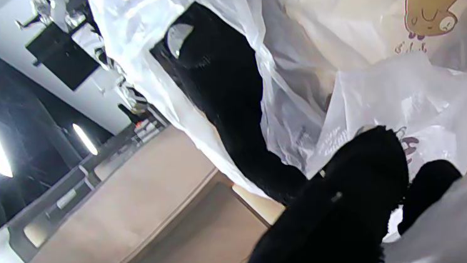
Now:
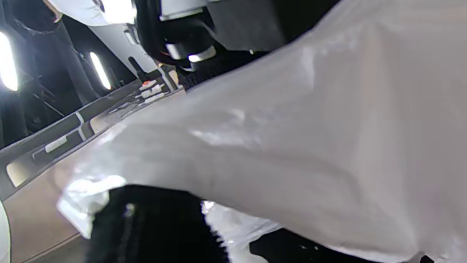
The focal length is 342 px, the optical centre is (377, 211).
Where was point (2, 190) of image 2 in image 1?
[24, 253]
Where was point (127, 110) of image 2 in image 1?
[127, 152]
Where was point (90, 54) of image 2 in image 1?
[72, 126]
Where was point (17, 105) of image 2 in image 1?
[14, 190]
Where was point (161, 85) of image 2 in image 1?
[154, 123]
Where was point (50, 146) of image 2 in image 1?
[61, 202]
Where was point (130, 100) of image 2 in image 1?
[127, 143]
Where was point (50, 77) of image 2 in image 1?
[40, 157]
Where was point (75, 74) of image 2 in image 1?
[62, 148]
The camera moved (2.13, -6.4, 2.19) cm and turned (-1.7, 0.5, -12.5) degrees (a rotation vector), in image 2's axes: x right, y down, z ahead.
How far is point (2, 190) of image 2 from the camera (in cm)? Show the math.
Same point in image 1: (24, 253)
Lens distortion: too large to triangulate
Depth ≈ 83.4 cm
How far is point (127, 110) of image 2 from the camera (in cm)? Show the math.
Same point in image 1: (127, 152)
Lens distortion: small
Without the rotation = (127, 152) rotated by (1.7, -0.5, 12.5) degrees = (141, 87)
Disparity in y = 87 - 110 = -23 px
Pixels from centre = 87 - 211 = -124 px
Depth = (focal length · move down - pixels from centre · move ahead) / disparity = (342 · (-6.4) - (-124) · 2.19) / (-23) = (-2188.8 - (-271.56)) / (-23) = -1917.24 / (-23) = 83.4 cm
